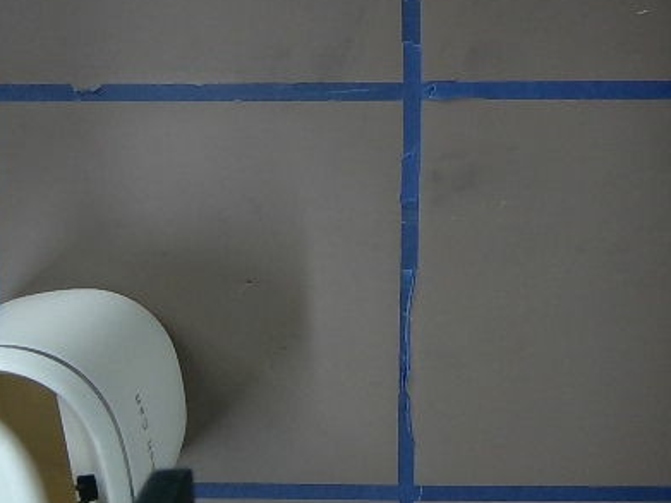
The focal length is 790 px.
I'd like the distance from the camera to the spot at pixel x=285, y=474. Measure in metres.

0.488 metres.

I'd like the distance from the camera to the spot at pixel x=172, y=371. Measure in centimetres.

44.2 centimetres.

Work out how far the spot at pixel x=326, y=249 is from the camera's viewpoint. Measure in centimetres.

45.6 centimetres.

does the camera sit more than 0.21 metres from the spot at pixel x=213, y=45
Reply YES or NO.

YES.

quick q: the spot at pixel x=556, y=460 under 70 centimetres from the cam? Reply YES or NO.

YES.

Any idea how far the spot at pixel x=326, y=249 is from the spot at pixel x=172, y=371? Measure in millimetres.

107 millimetres.

